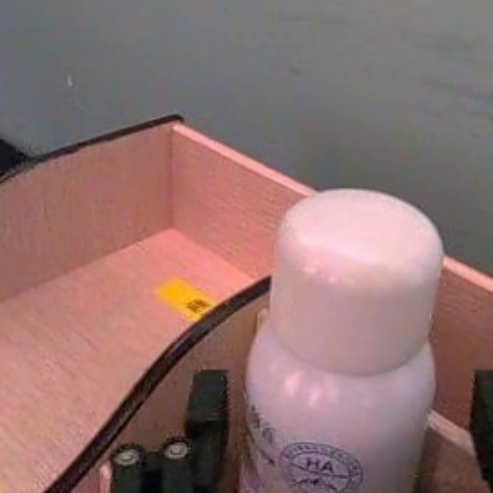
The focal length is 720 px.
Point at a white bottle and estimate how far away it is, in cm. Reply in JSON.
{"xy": [341, 368], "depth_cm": 14.7}
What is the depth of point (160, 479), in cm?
13.3
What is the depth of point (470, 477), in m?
0.18
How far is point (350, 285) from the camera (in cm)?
13.8
